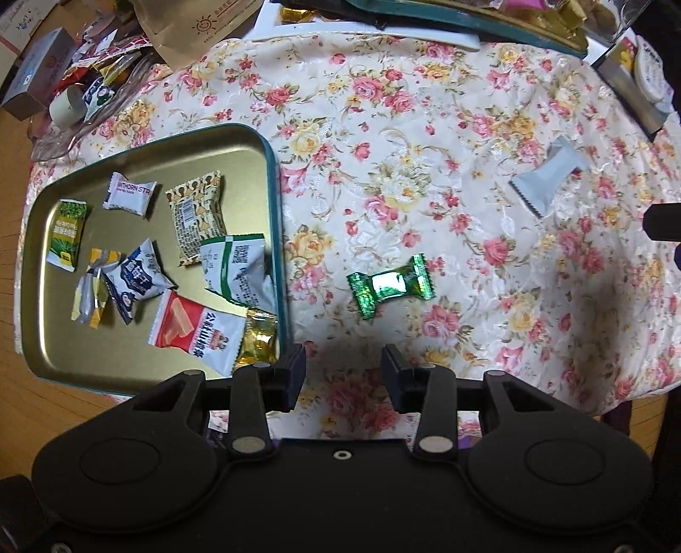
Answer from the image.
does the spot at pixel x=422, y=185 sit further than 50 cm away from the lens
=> No
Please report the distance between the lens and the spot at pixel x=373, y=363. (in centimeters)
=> Around 21.9 cm
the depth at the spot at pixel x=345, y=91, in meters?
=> Around 0.241 m
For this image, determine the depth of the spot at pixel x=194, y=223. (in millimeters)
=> Around 217 mm
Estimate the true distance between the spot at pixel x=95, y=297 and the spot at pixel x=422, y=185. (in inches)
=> Around 11.2 in
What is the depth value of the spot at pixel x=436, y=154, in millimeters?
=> Around 232 mm
